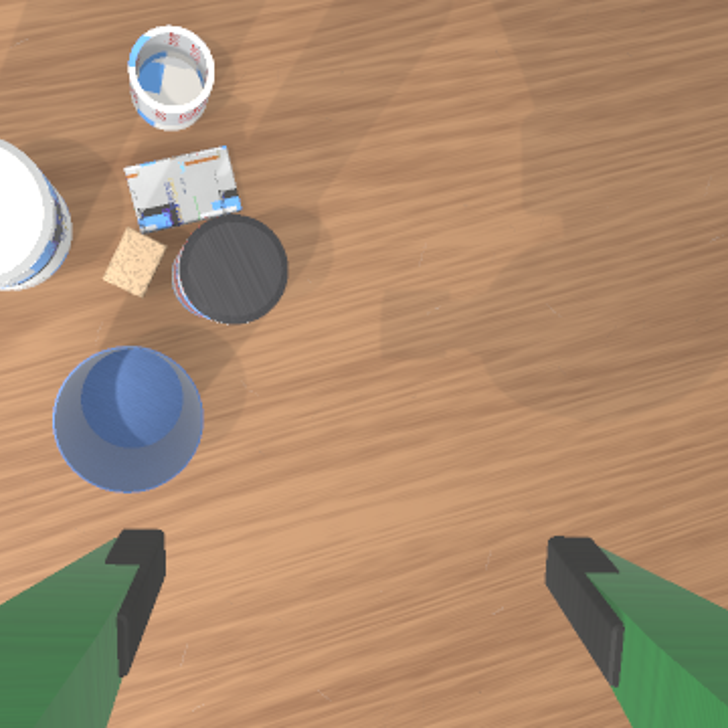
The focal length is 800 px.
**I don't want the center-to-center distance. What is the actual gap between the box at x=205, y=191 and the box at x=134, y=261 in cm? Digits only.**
0.4

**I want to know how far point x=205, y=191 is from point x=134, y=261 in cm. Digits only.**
8.5

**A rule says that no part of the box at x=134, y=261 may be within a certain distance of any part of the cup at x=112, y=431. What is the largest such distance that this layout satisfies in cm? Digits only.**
2.6

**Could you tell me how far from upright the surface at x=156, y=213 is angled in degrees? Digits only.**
90

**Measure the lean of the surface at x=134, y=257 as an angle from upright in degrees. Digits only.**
90

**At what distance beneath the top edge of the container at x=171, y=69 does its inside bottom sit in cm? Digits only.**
4.6

